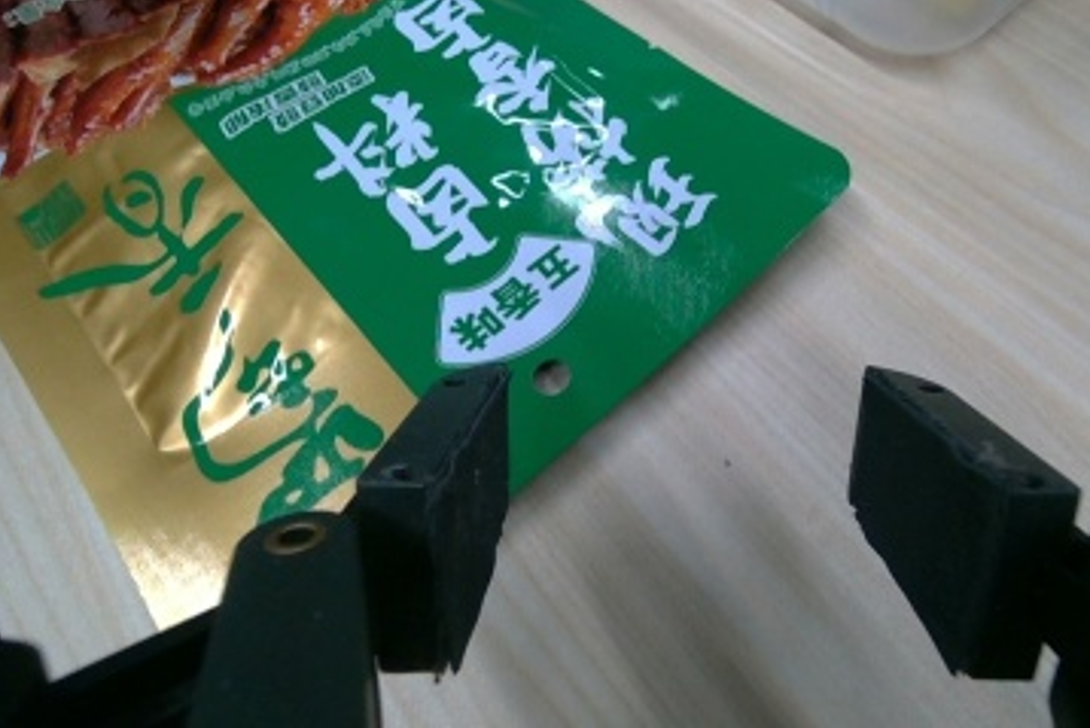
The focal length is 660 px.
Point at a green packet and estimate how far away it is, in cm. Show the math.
Location: (482, 190)
Edges: (54, 423), (753, 106)
Size in pixels = √((753 − 54)² + (423 − 106)²) = 768 px
True size ≈ 16.8 cm
Distance from the camera = focal length × true size / size in pixels = 660 × 16.8 / 768 = 14.4 cm
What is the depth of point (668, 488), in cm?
13.0
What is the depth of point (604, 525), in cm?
12.8
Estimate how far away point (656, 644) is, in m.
0.12
